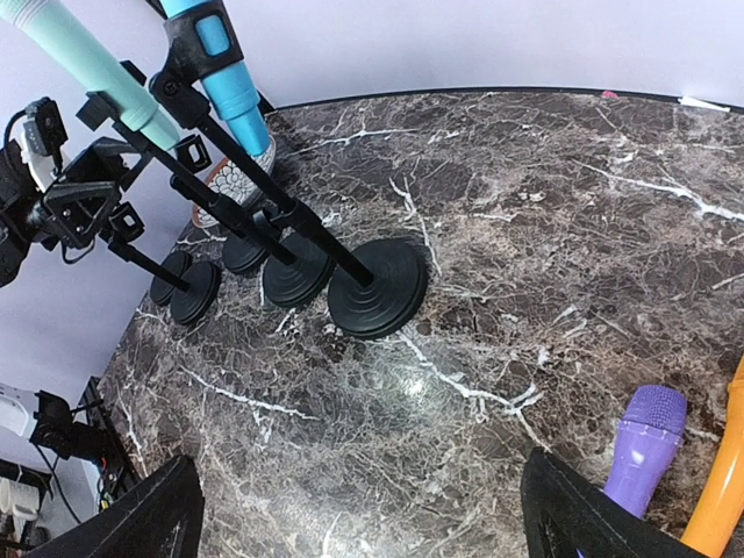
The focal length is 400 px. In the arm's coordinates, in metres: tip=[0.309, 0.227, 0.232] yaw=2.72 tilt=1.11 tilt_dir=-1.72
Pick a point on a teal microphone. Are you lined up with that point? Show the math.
Teal microphone: pixel (120, 90)
Where the gripper would land if lowered vertically: (508, 495)
Offset right in the image ≈ -0.166 m
Offset up in the image ≈ 0.248 m
Image right, in the arm's axes = (cos(yaw), sin(yaw)) = (cos(2.72), sin(2.72)) = (-0.912, 0.409)
Image up, in the arm's axes = (-sin(yaw), cos(yaw)) = (-0.409, -0.912)
Move = offset right · image right + offset up · image up = -0.166 · (-0.912, 0.409) + 0.248 · (-0.409, -0.912) = (0.050, -0.294) m
Target = tip + move = (0.309, 0.227) + (0.050, -0.294) = (0.359, -0.067) m
Length of the move = √(0.050² + (-0.294)²) = 0.298 m
Lined up (within 0.02 m)? 0.298 ≥ 0.02, so no
